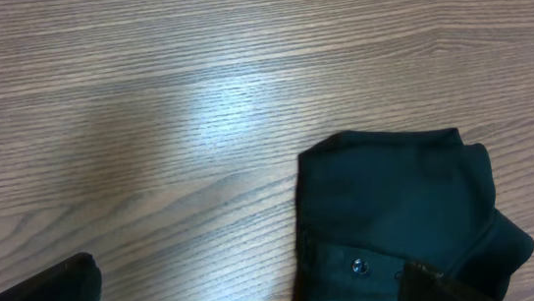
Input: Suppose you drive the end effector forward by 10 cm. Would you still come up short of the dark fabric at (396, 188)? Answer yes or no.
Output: yes
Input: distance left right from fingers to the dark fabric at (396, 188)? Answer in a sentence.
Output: The side offset from the fingertips to the dark fabric at (396, 188) works out to 13.3 cm right.
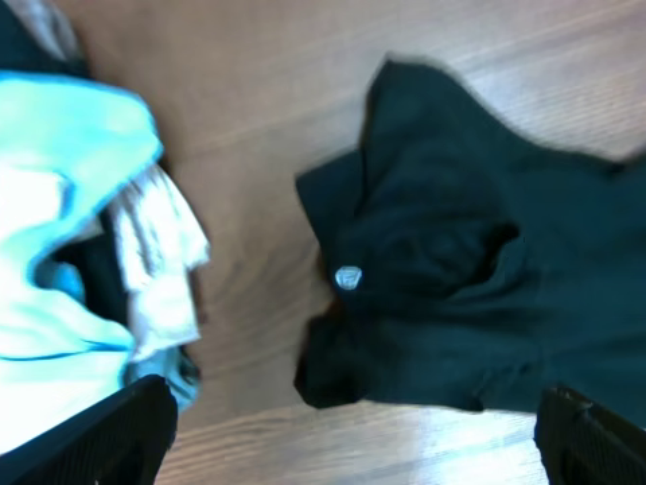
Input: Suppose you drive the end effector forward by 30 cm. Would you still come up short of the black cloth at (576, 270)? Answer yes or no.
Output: no
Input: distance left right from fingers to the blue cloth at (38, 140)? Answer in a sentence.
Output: The side offset from the fingertips to the blue cloth at (38, 140) works out to 16.5 cm left.
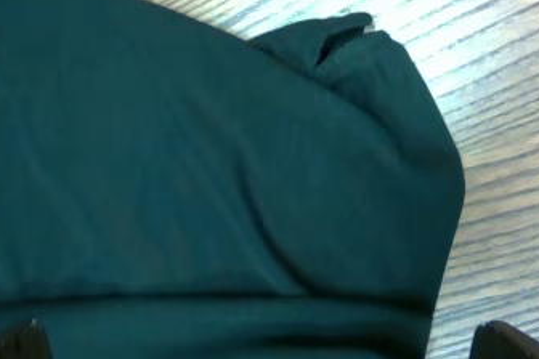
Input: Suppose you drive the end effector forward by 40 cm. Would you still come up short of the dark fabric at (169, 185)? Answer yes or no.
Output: no
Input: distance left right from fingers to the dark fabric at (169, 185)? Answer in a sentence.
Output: The side offset from the fingertips to the dark fabric at (169, 185) works out to 5.3 cm left.
